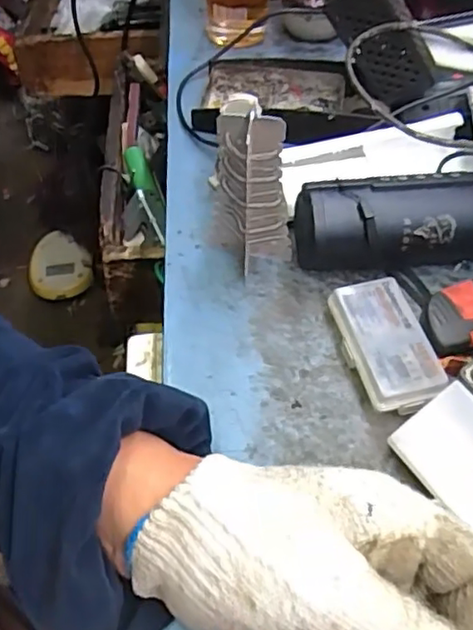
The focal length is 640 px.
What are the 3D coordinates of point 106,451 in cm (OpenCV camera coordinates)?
(-5.3, 5.6, 26.8)

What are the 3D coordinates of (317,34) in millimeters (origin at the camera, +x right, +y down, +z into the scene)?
(77, -268, 596)

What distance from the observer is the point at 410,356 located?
36.9 cm

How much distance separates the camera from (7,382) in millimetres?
320

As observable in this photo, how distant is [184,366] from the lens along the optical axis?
0.388 m

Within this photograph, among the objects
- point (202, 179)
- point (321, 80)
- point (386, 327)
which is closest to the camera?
point (386, 327)

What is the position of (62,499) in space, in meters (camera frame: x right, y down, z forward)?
(-0.073, 0.077, 0.274)

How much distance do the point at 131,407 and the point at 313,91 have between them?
14.41 inches

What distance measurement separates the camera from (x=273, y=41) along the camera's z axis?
0.614m

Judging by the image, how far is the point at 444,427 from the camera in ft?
1.123

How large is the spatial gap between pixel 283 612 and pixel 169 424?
0.103 m

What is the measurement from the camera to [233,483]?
10.48 inches

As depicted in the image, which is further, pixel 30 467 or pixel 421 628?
pixel 30 467

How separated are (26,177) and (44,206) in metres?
0.155

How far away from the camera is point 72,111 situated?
1.636 m

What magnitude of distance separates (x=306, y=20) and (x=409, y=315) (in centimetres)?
33.3

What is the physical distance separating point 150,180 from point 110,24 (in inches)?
13.84

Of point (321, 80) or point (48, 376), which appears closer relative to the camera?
point (48, 376)

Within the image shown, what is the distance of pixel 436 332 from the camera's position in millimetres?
374

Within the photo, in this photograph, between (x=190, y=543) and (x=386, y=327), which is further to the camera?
(x=386, y=327)

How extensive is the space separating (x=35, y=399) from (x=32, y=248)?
128.0 cm

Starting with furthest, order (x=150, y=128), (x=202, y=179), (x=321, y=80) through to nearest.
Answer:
(x=150, y=128) > (x=321, y=80) > (x=202, y=179)

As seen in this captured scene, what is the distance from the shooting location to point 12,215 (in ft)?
5.326
